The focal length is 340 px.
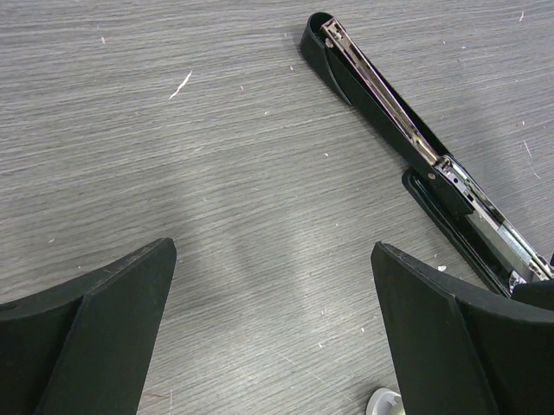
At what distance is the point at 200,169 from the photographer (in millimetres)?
227

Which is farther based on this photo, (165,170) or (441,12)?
(441,12)

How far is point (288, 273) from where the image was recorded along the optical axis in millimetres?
235

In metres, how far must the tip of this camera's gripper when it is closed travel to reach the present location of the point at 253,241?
0.083

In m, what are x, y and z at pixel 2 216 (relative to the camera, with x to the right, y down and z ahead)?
(-0.158, 0.004, 0.192)

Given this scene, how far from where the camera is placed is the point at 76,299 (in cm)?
8.0

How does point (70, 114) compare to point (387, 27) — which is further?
point (387, 27)

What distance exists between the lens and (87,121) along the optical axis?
211 mm

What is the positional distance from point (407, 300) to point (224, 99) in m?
0.184

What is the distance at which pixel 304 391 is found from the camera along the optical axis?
22.8 centimetres

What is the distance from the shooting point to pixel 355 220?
0.254 m

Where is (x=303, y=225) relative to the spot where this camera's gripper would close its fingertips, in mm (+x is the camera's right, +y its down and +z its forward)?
(21, -5, 93)

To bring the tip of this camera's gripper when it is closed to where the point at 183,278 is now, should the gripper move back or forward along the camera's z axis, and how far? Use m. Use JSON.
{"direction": "forward", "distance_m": 0.066}

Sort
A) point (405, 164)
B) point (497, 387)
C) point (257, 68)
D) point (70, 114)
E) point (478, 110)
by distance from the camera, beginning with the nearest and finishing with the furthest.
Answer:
point (497, 387), point (70, 114), point (257, 68), point (405, 164), point (478, 110)

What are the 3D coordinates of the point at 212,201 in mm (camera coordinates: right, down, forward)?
(-43, -5, 227)

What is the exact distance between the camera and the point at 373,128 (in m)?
0.269

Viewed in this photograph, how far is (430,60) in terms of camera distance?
0.966ft

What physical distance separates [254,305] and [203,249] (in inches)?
1.97

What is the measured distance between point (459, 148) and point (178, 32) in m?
0.244

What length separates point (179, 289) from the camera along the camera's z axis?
21.4 cm

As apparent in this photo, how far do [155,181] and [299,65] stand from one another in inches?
5.47

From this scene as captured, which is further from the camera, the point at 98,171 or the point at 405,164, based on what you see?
the point at 405,164

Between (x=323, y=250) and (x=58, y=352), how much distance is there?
0.191m

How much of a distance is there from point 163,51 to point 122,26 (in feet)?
0.098

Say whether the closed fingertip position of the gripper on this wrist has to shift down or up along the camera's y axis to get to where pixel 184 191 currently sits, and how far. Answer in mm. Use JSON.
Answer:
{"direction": "up", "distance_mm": 28}

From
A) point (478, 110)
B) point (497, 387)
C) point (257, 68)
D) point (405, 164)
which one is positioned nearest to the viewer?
point (497, 387)

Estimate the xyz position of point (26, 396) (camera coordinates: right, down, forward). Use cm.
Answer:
(-4.9, 3.7, 6.5)
